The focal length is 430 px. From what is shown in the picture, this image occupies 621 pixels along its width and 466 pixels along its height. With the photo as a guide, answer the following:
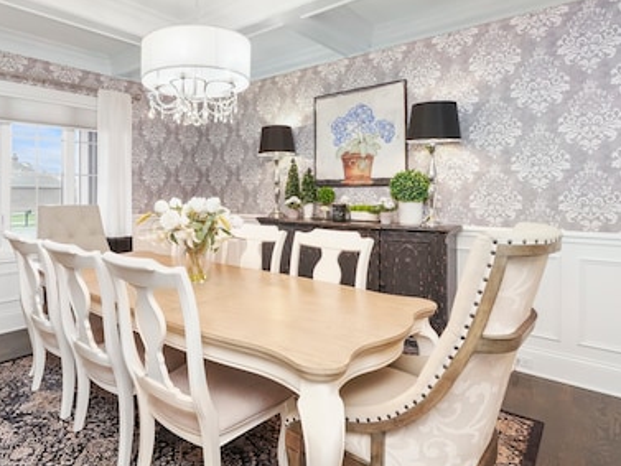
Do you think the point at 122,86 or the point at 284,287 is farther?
the point at 122,86

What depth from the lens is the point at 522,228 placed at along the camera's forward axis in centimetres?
129

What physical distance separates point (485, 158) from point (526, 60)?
71 cm

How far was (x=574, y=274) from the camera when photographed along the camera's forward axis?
319 centimetres

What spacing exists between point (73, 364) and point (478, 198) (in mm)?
2948

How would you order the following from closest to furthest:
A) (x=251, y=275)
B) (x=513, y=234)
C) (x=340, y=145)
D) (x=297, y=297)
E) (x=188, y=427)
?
(x=513, y=234) < (x=188, y=427) < (x=297, y=297) < (x=251, y=275) < (x=340, y=145)

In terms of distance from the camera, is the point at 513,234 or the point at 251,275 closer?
the point at 513,234

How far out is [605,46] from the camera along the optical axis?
9.77 feet

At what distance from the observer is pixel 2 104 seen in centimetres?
335

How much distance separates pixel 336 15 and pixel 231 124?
72.4 inches

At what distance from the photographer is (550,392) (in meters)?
3.09

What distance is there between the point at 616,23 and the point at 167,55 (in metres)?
2.73

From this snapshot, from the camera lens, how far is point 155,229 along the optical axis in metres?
2.30

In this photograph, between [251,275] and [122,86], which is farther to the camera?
[122,86]

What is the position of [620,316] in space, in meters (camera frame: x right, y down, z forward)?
(1.83, 0.49, 3.09)

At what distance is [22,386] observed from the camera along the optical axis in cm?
255

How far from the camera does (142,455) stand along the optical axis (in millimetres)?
1769

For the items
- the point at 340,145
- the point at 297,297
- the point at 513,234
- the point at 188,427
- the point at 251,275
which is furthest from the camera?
the point at 340,145

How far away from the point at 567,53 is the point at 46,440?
3.82 metres

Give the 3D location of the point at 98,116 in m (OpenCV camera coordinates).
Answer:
(-2.15, -1.18, 3.98)

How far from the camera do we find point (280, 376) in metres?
1.42

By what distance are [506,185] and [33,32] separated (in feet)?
13.1

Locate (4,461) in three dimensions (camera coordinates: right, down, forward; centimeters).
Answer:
(-140, 104, 184)
